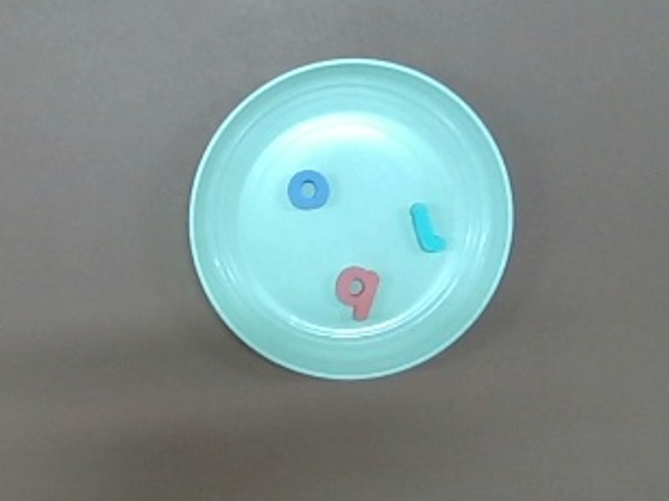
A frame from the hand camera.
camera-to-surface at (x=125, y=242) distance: 53.5 cm
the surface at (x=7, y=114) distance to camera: 51.7 cm
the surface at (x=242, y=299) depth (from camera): 53.1 cm
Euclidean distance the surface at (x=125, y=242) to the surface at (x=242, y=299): 8.5 cm
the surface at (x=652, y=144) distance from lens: 56.8 cm
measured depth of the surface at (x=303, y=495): 56.7 cm
